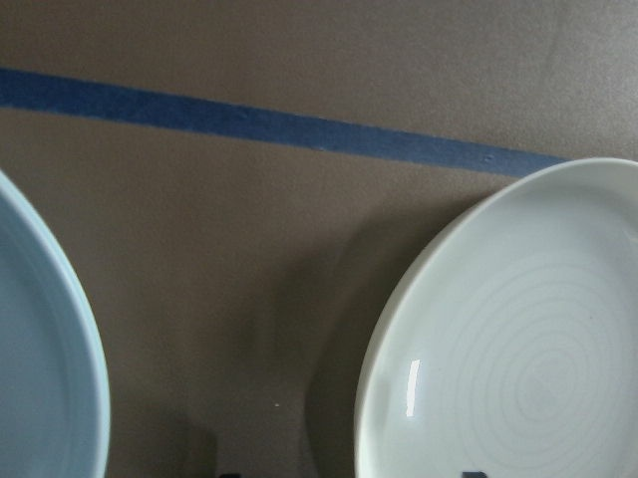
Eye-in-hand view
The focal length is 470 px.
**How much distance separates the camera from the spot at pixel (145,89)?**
Somewhere near 131 mm.

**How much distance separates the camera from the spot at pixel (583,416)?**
Somewhere near 201 mm.

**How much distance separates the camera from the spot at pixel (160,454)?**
Somewhere near 147 mm.

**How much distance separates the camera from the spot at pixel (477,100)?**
Somewhere near 167 mm.

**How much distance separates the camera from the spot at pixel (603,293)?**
Somewhere near 195 mm.

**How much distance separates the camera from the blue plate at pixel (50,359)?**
Somewhere near 125 mm.

